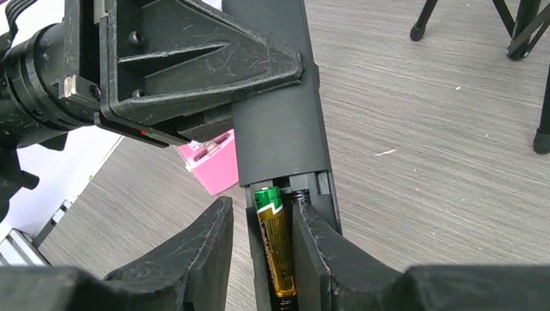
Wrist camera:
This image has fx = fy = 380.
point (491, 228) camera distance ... 0.380 meters
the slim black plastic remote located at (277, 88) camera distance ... 0.156 meters
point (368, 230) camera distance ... 0.424 meters
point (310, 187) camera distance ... 0.144 meters
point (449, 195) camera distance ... 0.411 meters
